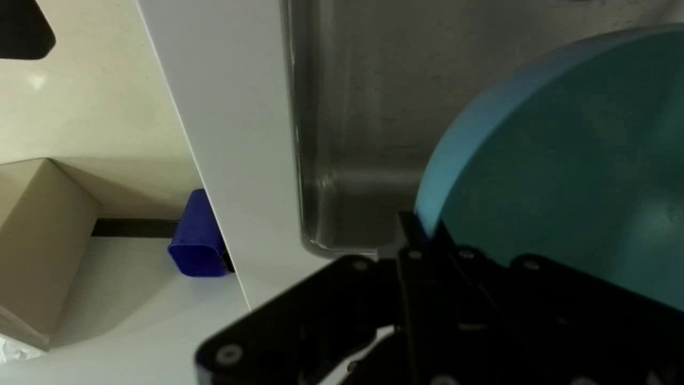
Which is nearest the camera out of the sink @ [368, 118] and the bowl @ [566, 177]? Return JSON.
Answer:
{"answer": "bowl"}
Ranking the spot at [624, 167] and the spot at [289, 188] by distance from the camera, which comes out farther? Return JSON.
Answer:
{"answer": "spot at [289, 188]"}
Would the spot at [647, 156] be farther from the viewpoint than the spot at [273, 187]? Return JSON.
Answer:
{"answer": false}
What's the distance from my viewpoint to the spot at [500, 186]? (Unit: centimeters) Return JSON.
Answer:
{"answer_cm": 18.6}
